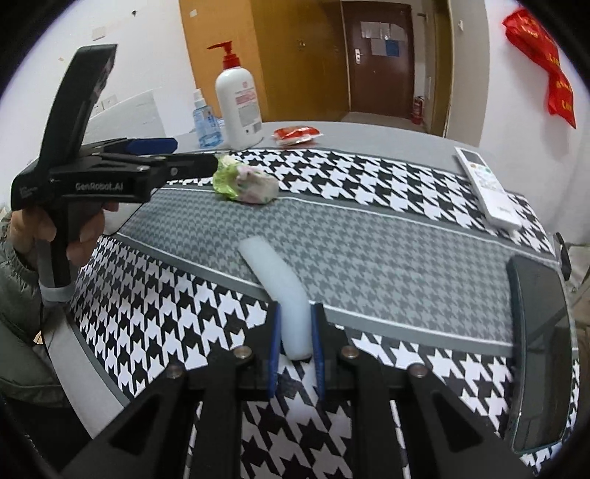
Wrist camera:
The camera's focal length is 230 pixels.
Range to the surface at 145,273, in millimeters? about 186 millimeters
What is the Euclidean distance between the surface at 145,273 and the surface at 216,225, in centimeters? about 8.9 centimeters
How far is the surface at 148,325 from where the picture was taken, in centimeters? about 14.7 centimeters
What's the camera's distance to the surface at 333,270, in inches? about 6.5 inches
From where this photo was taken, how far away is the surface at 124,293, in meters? about 0.172 meters
